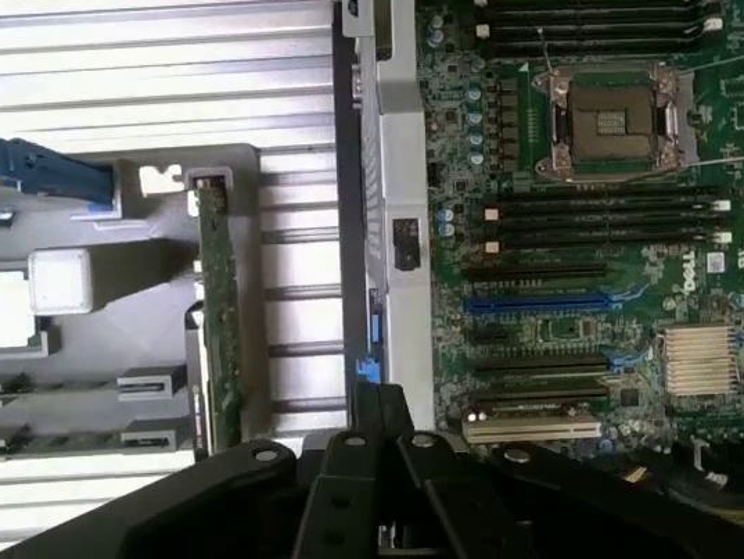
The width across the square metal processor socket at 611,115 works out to 5 centimetres.
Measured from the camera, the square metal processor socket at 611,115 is 35 centimetres away.
